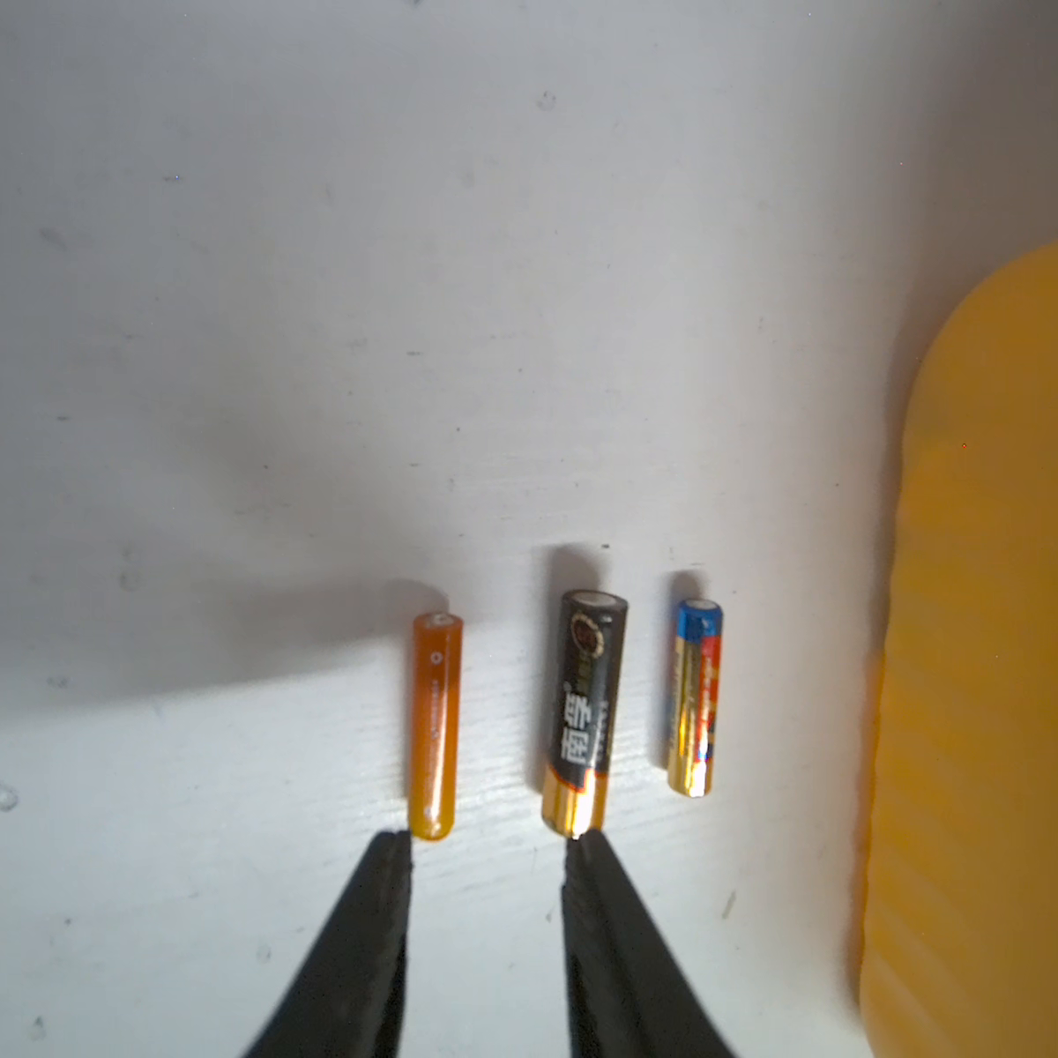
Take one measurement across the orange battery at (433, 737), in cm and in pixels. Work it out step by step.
True size ~ 4.5 cm
Endpoints: (429, 839), (438, 612)
Apparent size = sqrt((438 - 429)**2 + (839 - 612)**2) = 227 px
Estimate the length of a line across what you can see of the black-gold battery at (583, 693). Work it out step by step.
True size ~ 5.1 cm
Endpoints: (568, 837), (595, 591)
Apparent size = sqrt((595 - 568)**2 + (837 - 591)**2) = 247 px
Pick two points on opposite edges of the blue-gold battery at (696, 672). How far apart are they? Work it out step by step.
True size ~ 4.4 cm
Endpoints: (689, 796), (701, 600)
Apparent size = sqrt((701 - 689)**2 + (796 - 600)**2) = 196 px
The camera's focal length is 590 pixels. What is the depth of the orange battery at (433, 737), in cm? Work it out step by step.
Depth = focal length * true size / apparent size = 590 * 4.5 / 227 = 11.7 cm
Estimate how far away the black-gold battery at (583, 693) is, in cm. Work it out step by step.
Depth = focal length * true size / apparent size = 590 * 5.1 / 247 = 12.2 cm
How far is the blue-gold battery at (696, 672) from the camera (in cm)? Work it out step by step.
Depth = focal length * true size / apparent size = 590 * 4.4 / 196 = 13.2 cm
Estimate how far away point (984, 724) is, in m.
0.125
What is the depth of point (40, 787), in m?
0.112
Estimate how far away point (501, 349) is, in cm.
11.8
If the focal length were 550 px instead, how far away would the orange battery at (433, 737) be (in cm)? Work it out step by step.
Depth = focal length * true size / apparent size = 550 * 4.5 / 227 = 10.9 cm
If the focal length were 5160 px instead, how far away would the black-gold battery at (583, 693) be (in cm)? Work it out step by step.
Depth = focal length * true size / apparent size = 5160 * 5.1 / 247 = 106.5 cm
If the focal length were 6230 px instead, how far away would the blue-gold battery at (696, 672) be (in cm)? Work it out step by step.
Depth = focal length * true size / apparent size = 6230 * 4.4 / 196 = 139.9 cm
